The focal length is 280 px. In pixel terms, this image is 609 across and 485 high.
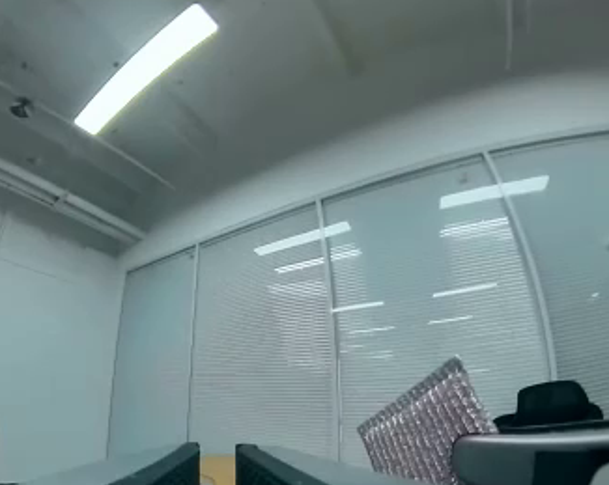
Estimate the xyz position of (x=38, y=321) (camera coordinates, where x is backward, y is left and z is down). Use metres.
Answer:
(-1.673, 2.294, 0.598)

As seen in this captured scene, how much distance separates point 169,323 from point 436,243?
6.420 ft

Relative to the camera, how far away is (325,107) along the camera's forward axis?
7.593ft

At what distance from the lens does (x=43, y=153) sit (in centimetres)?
200.7

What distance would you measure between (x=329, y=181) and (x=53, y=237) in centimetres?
260.9

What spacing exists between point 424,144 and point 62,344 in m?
3.27

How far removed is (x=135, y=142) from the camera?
261.2 centimetres

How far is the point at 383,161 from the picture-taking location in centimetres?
189.0

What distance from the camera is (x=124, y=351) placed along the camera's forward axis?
2.12 m

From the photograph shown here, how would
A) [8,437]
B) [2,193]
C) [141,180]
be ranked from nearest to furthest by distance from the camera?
1. [8,437]
2. [2,193]
3. [141,180]

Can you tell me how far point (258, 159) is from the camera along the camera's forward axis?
237.8 cm

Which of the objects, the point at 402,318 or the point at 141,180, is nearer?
the point at 402,318

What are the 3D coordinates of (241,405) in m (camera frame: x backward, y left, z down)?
(-1.505, 0.338, 0.994)

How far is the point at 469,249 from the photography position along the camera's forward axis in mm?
1473

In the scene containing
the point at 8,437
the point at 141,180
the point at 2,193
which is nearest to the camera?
the point at 8,437

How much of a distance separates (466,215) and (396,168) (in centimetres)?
48.3

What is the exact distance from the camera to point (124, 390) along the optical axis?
190.9cm

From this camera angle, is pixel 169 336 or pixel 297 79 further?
pixel 297 79

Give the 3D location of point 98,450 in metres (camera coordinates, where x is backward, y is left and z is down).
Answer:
(-1.665, 1.837, 1.928)

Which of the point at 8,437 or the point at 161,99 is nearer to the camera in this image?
the point at 8,437

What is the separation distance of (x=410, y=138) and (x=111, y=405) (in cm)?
327.7

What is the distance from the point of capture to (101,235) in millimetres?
2657

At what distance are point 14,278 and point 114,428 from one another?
1705mm
